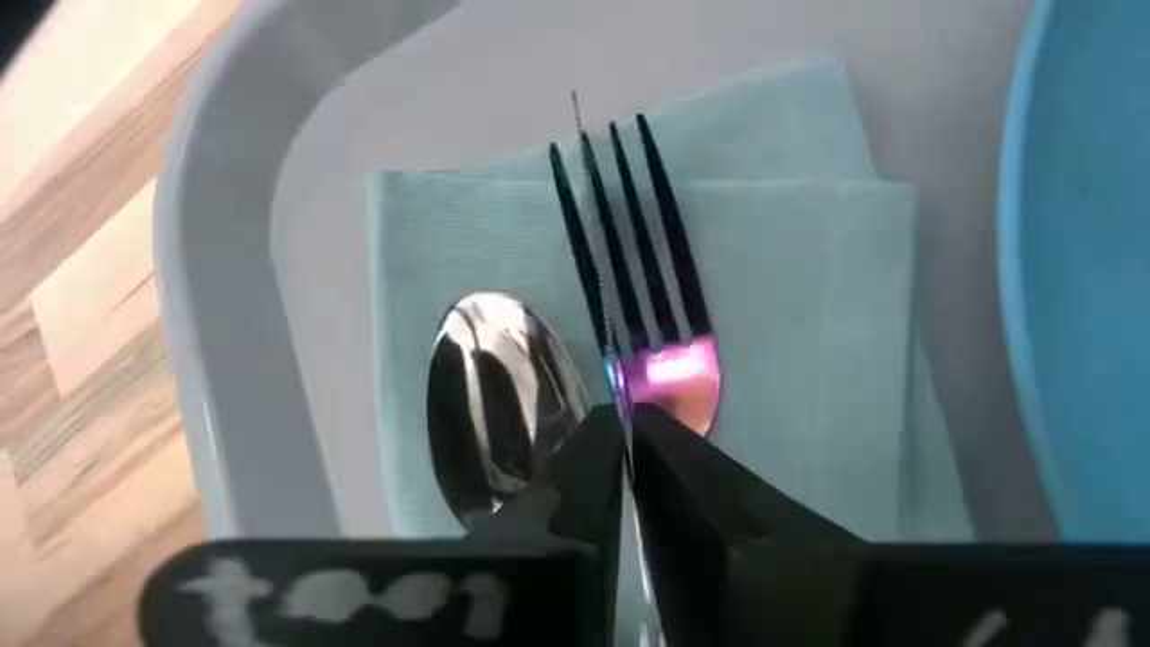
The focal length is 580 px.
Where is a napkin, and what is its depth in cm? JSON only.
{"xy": [800, 227], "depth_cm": 12.1}
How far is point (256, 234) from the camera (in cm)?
16.5
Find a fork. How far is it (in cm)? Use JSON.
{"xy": [665, 371], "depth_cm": 12.1}
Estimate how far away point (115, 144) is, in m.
0.200
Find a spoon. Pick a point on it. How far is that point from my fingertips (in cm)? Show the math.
Where the fingertips would meet: pixel (632, 431), depth ≈ 11.0 cm
Spoon: pixel (509, 403), depth ≈ 12.2 cm
Forward = object depth - fingertip depth = 12.2 - 11.0 = 1.2 cm
Right of the fingertips ≈ -2.5 cm
Down from the fingertips ≈ -0.4 cm
Straight-line distance = √(forward² + right² + down²) = √(1.2² + (-2.5)² + (-0.4)²) = 2.8 cm
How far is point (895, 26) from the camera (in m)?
0.121
